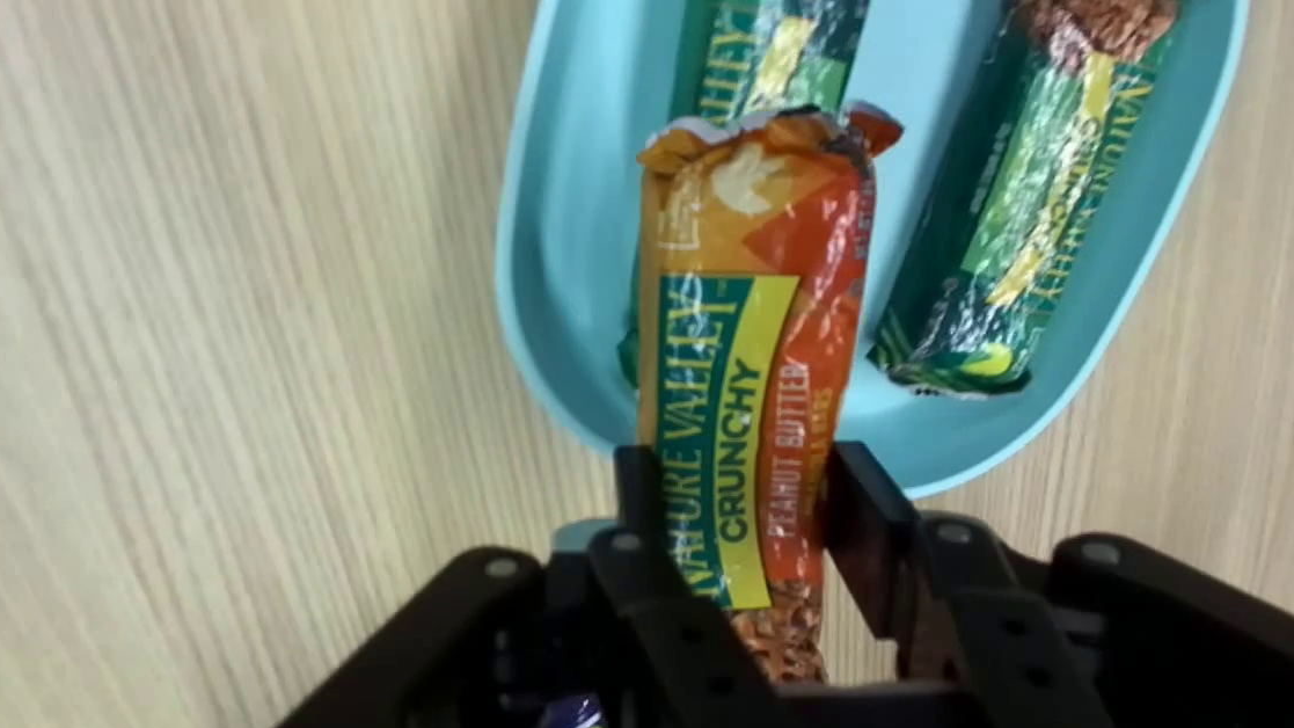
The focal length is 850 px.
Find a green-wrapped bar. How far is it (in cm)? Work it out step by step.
Pixel: (1067, 77)
Opposite edges: (946, 152), (1094, 215)
Apparent size = sqrt((1094 - 946)**2 + (215 - 152)**2) = 161 px
True size ~ 4.3 cm
Distance from the camera = focal length * true size / apparent size = 850 * 4.3 / 161 = 22.7 cm
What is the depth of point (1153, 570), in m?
0.115
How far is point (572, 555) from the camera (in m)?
0.129
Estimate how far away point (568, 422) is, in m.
0.216
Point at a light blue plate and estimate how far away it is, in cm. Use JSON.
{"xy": [604, 44], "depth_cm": 21.1}
